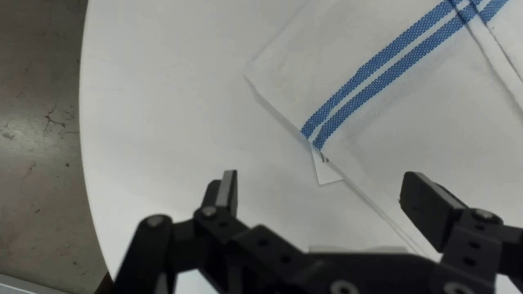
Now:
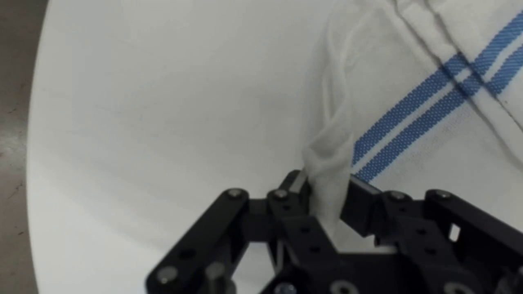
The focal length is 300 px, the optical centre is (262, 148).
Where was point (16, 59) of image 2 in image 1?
[19, 42]
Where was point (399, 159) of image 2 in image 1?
[378, 94]
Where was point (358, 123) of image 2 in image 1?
[346, 66]
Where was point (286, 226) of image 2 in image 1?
on the gripper
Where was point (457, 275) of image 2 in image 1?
on the gripper
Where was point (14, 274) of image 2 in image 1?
[35, 248]
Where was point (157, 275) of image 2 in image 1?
on the gripper
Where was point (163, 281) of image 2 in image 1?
on the gripper
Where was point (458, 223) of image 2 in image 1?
on the gripper
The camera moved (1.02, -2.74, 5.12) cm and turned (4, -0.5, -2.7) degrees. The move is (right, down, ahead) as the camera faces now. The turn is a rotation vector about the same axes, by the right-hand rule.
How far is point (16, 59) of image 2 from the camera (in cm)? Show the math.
Same point in image 1: (19, 42)
Lens distortion: small
Without the rotation = (19, 42) rotated by (-4, 0.5, 2.7) degrees = (33, 55)
Shift in x = 33 - 16 = 17 px
Pixels from centre = 33 - 262 = -229 px
Depth = (focal length * move right - pixels from centre * move ahead) / shift = (300 * 1.02 - (-229) * 5.12) / 17 = (306 - (-1172.48)) / 17 = 1478.48 / 17 = 87.0 cm
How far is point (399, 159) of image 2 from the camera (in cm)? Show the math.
Same point in image 1: (378, 94)
Lens distortion: small
Without the rotation = (378, 94) rotated by (-4, 0.5, 2.7) degrees = (382, 121)
Shift in y = 121 - 159 = -38 px
Pixels from centre = 121 - 148 = -27 px
Depth = (focal length * move down - pixels from centre * move ahead) / shift = (300 * (-2.74) - (-27) * 5.12) / (-38) = (-822 - (-138.24)) / (-38) = -683.76 / (-38) = 18.0 cm
